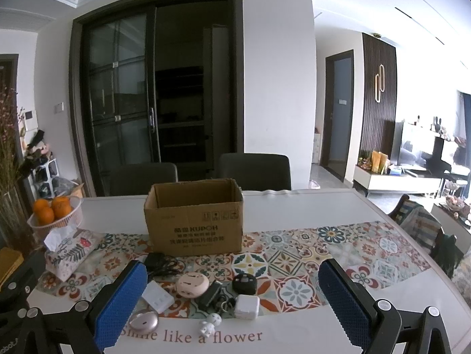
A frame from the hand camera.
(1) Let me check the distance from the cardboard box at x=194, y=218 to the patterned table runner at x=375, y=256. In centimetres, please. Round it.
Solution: 52 centimeters
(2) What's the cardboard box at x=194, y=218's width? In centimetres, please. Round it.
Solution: 22 centimeters
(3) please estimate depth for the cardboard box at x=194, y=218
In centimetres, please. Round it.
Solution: 46 centimeters
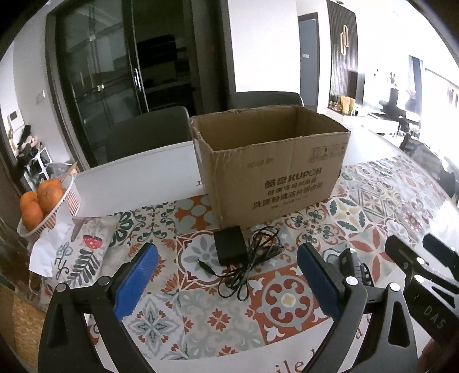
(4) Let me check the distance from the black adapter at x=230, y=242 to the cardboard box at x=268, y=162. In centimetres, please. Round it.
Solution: 12 centimeters
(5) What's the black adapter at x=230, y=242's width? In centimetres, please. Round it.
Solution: 4 centimeters
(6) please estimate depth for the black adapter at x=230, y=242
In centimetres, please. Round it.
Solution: 24 centimeters
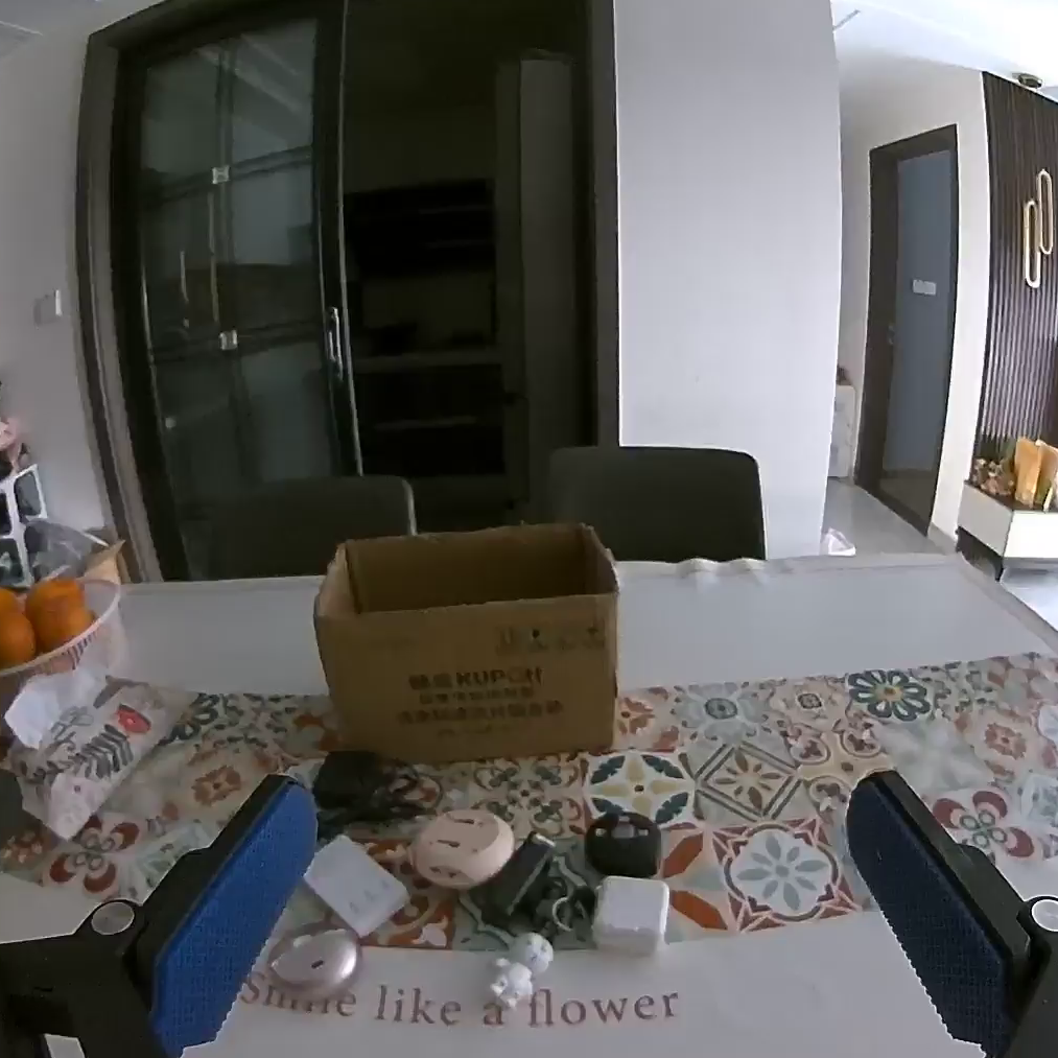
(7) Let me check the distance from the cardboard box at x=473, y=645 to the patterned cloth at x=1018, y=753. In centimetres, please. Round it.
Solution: 51 centimeters
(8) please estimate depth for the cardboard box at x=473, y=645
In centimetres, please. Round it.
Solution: 47 centimeters
